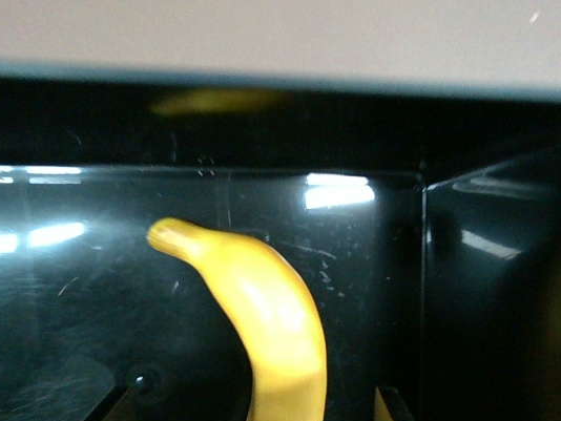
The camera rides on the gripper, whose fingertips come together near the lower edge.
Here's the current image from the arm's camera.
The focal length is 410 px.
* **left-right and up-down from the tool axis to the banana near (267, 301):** Right: 0.005 meters / up: 0.042 meters.
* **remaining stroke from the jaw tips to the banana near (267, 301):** 0.014 meters.
